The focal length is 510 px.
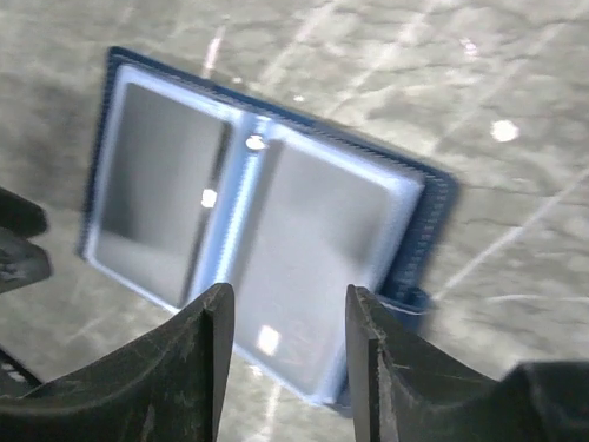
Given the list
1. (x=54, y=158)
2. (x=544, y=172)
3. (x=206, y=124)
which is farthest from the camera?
(x=54, y=158)

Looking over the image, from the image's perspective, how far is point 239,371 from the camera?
0.754ft

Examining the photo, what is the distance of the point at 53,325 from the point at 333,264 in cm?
17.6

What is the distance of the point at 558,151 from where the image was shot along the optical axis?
0.161 m

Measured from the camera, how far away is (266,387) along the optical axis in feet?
0.737

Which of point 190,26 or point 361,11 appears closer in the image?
point 361,11

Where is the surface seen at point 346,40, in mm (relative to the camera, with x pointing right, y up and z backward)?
(19, 65, -186)

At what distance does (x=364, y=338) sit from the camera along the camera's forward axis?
110mm

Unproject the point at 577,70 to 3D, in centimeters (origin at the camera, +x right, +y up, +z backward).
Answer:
(8.7, 4.6, -15.5)

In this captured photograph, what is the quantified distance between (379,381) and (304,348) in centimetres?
11.4

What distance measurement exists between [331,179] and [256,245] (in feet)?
0.138

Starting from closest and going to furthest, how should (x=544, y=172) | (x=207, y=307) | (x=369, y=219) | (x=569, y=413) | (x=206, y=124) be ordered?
(x=569, y=413) → (x=207, y=307) → (x=544, y=172) → (x=369, y=219) → (x=206, y=124)

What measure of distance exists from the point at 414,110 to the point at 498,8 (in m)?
0.041

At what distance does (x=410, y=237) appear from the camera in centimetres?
18.5

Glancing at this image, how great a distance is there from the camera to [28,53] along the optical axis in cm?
25.8

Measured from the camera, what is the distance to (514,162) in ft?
0.548

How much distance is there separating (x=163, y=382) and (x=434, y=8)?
14.7cm

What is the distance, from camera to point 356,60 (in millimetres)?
185

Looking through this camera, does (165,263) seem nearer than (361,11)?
No

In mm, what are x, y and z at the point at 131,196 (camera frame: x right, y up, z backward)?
(-73, 11, -232)

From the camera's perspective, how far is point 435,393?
0.070 m

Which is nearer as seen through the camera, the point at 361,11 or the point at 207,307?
the point at 207,307

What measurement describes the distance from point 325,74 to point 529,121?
7.4 centimetres
